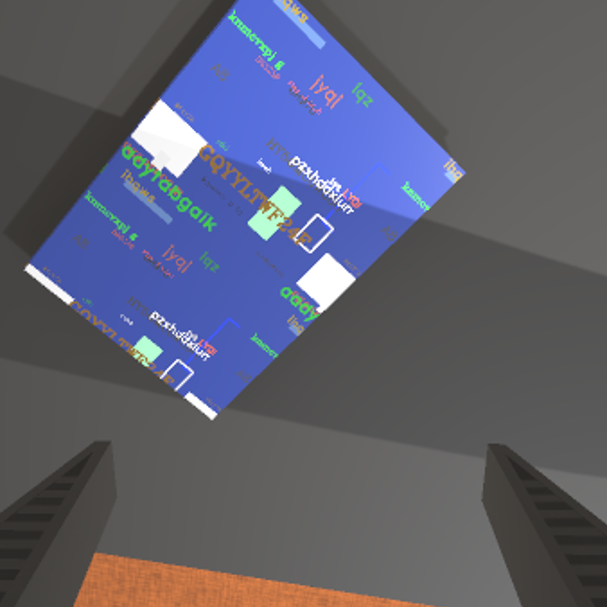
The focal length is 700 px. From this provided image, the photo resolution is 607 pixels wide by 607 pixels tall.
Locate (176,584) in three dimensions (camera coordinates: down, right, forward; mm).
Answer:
(504, -226, 1234)

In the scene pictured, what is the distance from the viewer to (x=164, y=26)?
322mm

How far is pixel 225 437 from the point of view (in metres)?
0.398

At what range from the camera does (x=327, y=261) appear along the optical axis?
34.4 centimetres

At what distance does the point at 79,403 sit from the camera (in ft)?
1.291

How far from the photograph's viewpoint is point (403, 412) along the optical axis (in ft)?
1.272

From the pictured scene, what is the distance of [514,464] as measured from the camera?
13.3cm

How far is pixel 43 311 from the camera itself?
0.374 metres

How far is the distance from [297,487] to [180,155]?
0.659 ft

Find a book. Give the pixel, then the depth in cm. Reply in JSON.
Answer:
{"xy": [243, 202], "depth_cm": 33.5}

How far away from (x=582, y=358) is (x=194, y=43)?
250 millimetres

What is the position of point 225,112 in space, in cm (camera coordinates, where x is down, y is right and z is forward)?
(-8.6, -3.5, 32.0)

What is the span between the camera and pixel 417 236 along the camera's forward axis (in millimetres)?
352
